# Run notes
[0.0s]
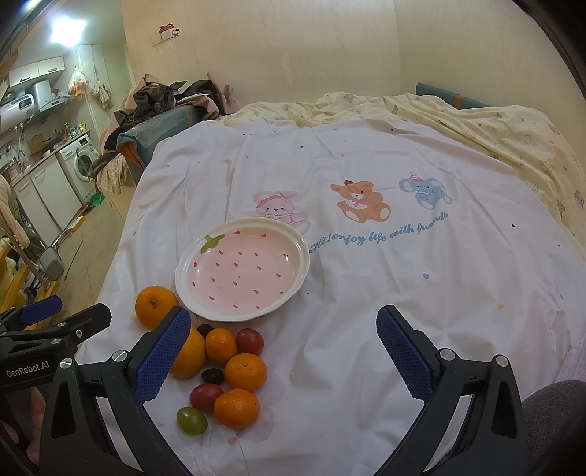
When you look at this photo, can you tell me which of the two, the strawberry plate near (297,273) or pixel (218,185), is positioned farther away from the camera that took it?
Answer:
pixel (218,185)
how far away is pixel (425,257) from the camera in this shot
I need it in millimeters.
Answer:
294 millimeters
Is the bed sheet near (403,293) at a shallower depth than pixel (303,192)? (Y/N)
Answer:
Y
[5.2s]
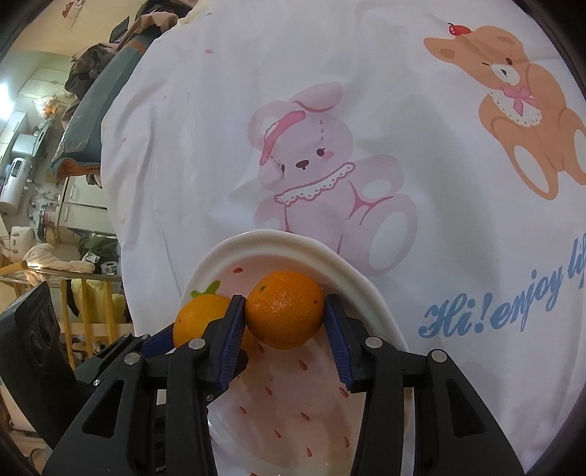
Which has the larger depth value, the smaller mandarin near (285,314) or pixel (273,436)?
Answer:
pixel (273,436)
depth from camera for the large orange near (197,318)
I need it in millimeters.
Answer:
133 millimeters
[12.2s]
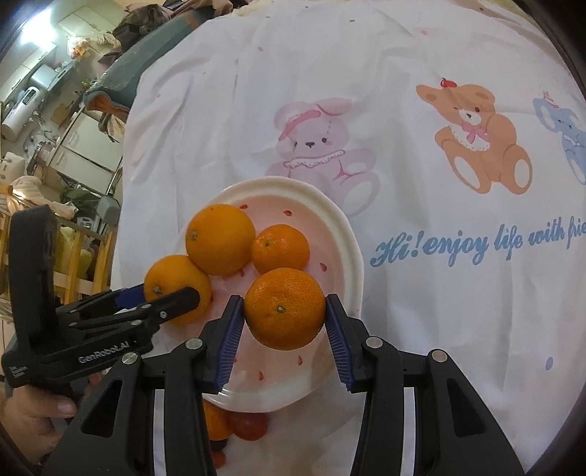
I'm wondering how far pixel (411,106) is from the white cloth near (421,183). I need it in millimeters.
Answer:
87 millimeters
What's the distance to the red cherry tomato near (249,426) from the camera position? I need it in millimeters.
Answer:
134 millimeters
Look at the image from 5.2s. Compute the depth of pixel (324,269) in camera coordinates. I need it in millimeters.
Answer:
117 millimeters
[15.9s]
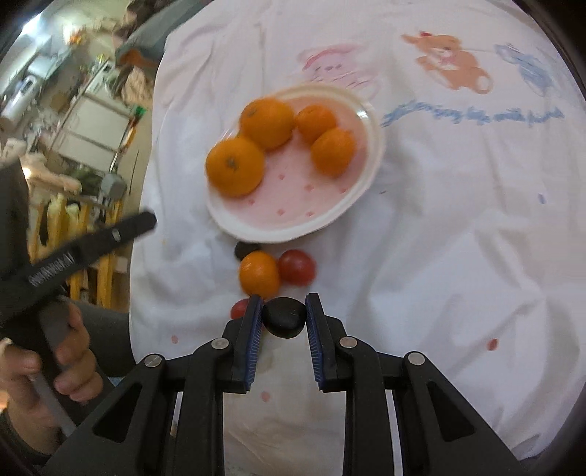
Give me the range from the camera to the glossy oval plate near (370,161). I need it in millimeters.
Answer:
170 millimeters
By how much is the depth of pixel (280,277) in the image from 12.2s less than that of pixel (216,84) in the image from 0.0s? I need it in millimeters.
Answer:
997 millimeters
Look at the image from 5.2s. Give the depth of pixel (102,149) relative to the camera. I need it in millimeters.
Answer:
283 millimeters
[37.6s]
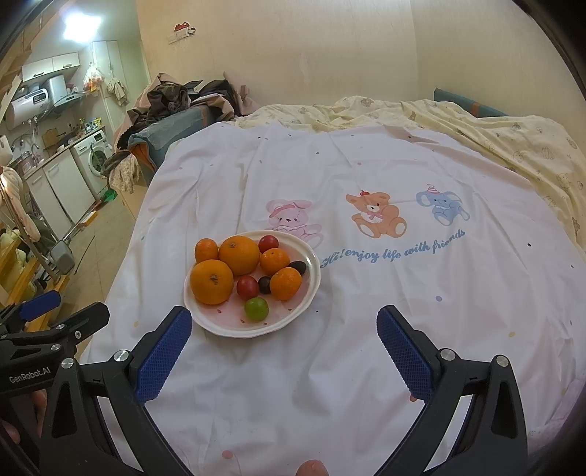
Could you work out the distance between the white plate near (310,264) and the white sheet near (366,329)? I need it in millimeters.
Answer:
122 millimeters
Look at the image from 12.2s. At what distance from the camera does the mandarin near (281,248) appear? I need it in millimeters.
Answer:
156 millimeters
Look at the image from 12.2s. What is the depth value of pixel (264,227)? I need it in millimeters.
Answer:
201 millimeters
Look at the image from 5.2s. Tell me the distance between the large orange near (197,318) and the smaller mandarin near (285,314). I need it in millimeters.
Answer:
68 millimeters
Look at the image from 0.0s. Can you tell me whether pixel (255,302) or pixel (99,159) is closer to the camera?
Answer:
pixel (255,302)
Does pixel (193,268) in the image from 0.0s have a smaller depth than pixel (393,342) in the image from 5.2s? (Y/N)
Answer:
N
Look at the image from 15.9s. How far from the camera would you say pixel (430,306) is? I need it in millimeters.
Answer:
134 millimeters
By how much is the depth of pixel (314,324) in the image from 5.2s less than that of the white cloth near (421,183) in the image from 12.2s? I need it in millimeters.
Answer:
32 millimeters
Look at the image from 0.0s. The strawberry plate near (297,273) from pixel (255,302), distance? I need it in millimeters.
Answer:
69 millimeters
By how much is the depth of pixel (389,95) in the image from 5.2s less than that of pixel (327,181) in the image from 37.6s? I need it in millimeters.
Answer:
389 millimeters
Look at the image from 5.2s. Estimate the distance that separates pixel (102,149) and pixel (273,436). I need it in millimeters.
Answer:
484 millimeters
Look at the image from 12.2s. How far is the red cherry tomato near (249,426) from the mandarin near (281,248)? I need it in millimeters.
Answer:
144 millimeters
